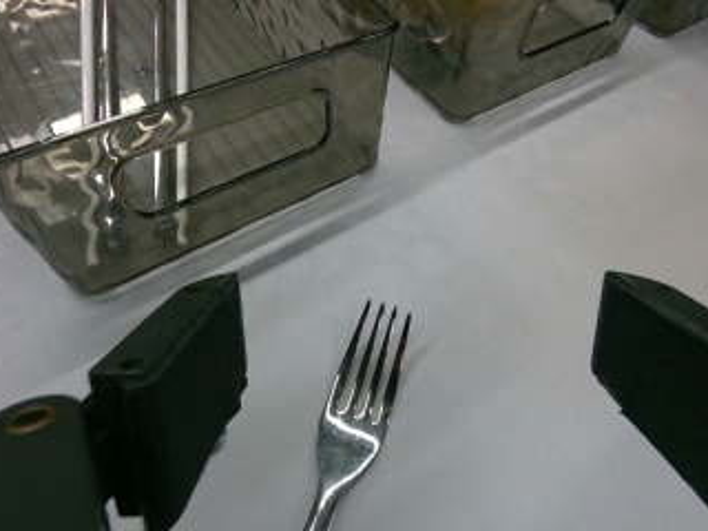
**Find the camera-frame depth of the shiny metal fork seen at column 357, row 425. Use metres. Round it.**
0.17 m

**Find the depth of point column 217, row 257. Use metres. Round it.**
0.21 m

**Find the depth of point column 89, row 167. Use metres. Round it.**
0.15 m

